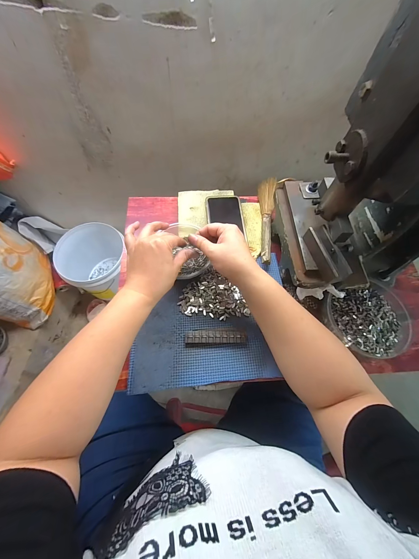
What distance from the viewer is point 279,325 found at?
322 millimetres

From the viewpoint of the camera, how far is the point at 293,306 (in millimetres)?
321

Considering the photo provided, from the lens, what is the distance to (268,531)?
192mm

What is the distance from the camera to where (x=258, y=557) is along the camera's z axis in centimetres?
17.9

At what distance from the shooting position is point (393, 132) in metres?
0.23

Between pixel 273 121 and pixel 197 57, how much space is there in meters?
0.20

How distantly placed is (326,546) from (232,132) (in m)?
0.68

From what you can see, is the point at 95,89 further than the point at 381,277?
Yes

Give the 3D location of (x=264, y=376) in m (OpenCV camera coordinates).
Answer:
(0.088, 0.155, 0.368)

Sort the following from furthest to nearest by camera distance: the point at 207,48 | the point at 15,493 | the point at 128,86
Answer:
the point at 128,86 → the point at 207,48 → the point at 15,493

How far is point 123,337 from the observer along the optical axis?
0.948 ft

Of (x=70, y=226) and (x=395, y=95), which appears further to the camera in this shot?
(x=70, y=226)

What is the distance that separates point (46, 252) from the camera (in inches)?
33.71

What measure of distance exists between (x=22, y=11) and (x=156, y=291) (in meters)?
0.57

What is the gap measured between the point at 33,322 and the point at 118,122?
75.8 centimetres

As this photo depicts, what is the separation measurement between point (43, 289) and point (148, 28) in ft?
2.66

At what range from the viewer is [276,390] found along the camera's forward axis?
452 mm

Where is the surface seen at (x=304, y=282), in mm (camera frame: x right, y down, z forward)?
(154, 4, 371)

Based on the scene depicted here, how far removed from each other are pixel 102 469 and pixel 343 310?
52.8 cm

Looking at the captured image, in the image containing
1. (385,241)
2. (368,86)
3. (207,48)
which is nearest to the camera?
(368,86)

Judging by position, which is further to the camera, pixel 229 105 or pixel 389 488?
pixel 229 105

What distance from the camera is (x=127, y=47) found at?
440 mm

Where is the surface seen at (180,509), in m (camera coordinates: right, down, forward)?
(-0.025, 0.195, 0.196)
